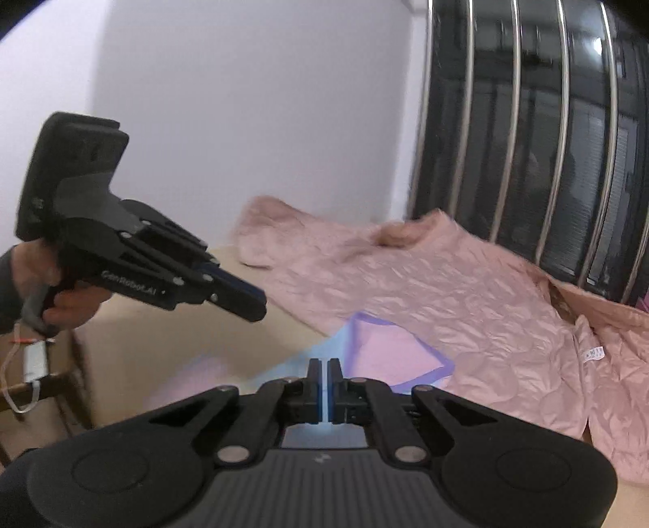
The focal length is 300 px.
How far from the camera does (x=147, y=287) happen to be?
156 millimetres

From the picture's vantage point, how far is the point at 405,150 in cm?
88.5

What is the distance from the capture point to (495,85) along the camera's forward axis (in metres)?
0.556

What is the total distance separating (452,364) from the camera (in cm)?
32.8

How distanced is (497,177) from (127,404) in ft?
2.775

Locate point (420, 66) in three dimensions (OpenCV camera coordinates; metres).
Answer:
(0.305, -0.726, 0.733)

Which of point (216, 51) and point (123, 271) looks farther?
point (216, 51)

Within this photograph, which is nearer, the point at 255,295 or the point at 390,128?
the point at 255,295

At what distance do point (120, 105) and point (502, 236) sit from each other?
35.22 inches

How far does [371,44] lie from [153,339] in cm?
89.4

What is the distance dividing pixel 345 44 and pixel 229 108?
382 mm

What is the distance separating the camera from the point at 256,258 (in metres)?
0.560

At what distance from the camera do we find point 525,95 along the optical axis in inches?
20.02

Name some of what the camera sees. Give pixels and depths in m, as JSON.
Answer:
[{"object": "quilted pink garment", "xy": [466, 293], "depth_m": 0.509}]

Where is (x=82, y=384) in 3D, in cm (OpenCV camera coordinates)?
(-25.6, 9.5, 23.2)

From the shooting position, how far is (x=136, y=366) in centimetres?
27.6

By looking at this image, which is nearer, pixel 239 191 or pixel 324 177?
pixel 239 191

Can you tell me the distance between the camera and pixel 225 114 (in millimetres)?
509
